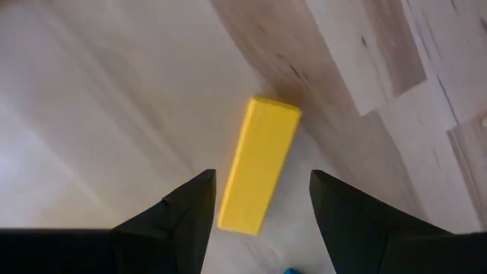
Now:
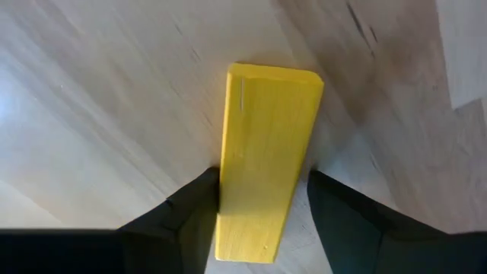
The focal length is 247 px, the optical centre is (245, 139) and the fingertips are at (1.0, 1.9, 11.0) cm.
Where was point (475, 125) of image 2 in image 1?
[379, 126]
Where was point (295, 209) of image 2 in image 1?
[277, 195]
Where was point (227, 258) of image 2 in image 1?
[226, 227]
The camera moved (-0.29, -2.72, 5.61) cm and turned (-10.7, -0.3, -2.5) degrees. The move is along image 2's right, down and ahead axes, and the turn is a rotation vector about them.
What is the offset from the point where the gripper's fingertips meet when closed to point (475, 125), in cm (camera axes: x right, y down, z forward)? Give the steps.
In image 1: (379, 126)
Lens distortion: small
Corrected for the turn = (379, 126) rotated by (10.7, 0.3, 2.5) degrees = (386, 85)
Disparity in x = 386 − 475 = -89 px
Pixels from centre = 386 − 245 = 141 px
Depth = (focal length × move right − pixels from centre × move ahead) / disparity = (247 × (-0.29) − 141 × 5.61) / (-89) = (-71.63 − 791.01) / (-89) = -862.64 / (-89) = 9.7 cm
Right of the camera ≈ 9.2 cm
Down from the camera ≈ -0.5 cm
From the fingertips = (right, down, depth) − fingertips = (9.2, -0.5, 9.7) − (1.0, 1.9, 11.0) = (8.2, -2.4, -1.3) cm
Is that point where the fingertips would close? no
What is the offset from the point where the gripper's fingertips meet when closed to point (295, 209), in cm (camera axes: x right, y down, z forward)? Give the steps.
In image 1: (277, 195)
Lens distortion: small
Corrected for the turn = (277, 195) rotated by (10.7, 0.3, 2.5) degrees = (276, 149)
Disparity in y = 149 − 209 = -60 px
Pixels from centre = 149 − 139 = 10 px
Depth = (focal length × move down − pixels from centre × move ahead) / disparity = (247 × (-2.72) − 10 × 5.61) / (-60) = (-671.84 − 56.1) / (-60) = -727.94 / (-60) = 12.1 cm
Right of the camera = (x − centre x) × depth / focal length = (295 − 245) × 12.1 / 247 = 2.4 cm
Down from the camera = (y − centre y) × depth / focal length = (209 − 139) × 12.1 / 247 = 3.4 cm
From the fingertips = (right, down, depth) − fingertips = (2.4, 3.4, 12.1) − (1.0, 1.9, 11.0) = (1.4, 1.5, 1.1) cm
Is that point where the fingertips would close? no
